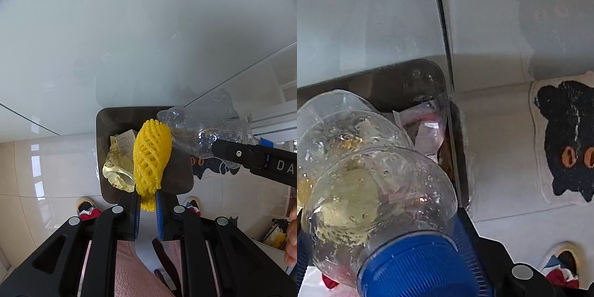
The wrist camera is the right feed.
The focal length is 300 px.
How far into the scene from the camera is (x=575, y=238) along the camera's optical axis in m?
0.632

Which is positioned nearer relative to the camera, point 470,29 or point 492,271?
point 492,271

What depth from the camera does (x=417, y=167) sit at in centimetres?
9.5

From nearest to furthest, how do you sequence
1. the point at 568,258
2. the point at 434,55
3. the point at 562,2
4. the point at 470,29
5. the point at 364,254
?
the point at 364,254
the point at 562,2
the point at 470,29
the point at 434,55
the point at 568,258

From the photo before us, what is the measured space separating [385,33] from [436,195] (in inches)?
5.53

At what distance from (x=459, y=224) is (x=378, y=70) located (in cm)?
21.9

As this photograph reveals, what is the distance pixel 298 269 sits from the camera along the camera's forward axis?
0.088 metres

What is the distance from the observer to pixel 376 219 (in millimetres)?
85

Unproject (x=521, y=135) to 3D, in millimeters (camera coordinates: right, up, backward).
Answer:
(168, 26, -627)

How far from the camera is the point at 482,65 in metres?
0.356

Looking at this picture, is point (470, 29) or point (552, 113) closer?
point (470, 29)

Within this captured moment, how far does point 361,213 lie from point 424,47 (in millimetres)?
185

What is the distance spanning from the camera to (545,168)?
628 millimetres

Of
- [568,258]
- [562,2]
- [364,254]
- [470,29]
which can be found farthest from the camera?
[568,258]

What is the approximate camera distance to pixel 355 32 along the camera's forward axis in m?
0.177

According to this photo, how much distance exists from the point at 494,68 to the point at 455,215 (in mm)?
323

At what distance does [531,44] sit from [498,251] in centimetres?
25.4

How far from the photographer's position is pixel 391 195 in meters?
0.088

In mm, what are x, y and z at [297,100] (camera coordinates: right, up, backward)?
(-159, 53, -287)

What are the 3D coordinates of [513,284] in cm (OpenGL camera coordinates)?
(2.1, -3.8, -7.7)

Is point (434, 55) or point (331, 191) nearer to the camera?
point (331, 191)

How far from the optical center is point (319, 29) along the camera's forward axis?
15.6cm

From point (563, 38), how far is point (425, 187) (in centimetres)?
26.6
